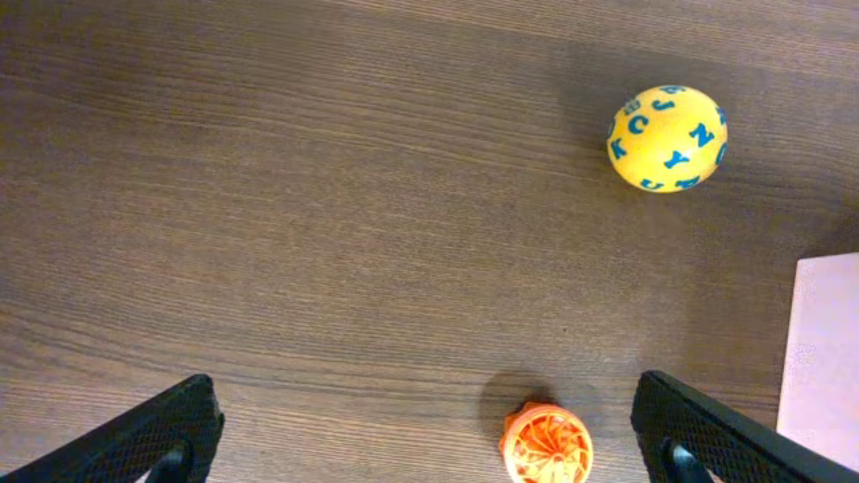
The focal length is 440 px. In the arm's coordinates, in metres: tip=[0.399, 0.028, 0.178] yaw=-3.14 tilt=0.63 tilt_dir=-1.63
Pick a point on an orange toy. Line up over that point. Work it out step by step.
Orange toy: at (546, 447)
Going straight down, the gripper lands at: (415, 345)
Offset right in the picture ≈ 0.075 m
Offset up in the picture ≈ -0.055 m
Picture right, in the arm's axes = (cos(yaw), sin(yaw)) = (cos(-3.14), sin(-3.14)) = (-1.000, -0.002)
Picture up, in the arm's axes = (-sin(yaw), cos(yaw)) = (0.002, -1.000)
Move = offset right × picture right + offset up × picture up = 0.075 × (-1.000, -0.002) + (-0.055) × (0.002, -1.000) = (-0.075, 0.055) m
Target = tip + move = (0.399, 0.028) + (-0.075, 0.055) = (0.324, 0.083) m
Length of the move = √((-0.075)² + 0.055²) = 0.093 m
Lined up to begin with (within 0.02 m)? 0.093 ≥ 0.02, so no
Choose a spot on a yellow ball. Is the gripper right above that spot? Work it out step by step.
Yellow ball: at (666, 142)
Going straight down, the gripper lands at: (415, 345)
Offset right in the picture ≈ 0.139 m
Offset up in the picture ≈ 0.117 m
Picture right, in the arm's axes = (cos(yaw), sin(yaw)) = (cos(-3.14), sin(-3.14)) = (-1.000, -0.002)
Picture up, in the arm's axes = (-sin(yaw), cos(yaw)) = (0.002, -1.000)
Move = offset right × picture right + offset up × picture up = 0.139 × (-1.000, -0.002) + 0.117 × (0.002, -1.000) = (-0.139, -0.117) m
Target = tip + move = (0.399, 0.028) + (-0.139, -0.117) = (0.260, -0.089) m
Length of the move = √((-0.139)² + (-0.117)²) = 0.182 m
Lined up (within 0.02 m)? 0.182 ≥ 0.02, so no
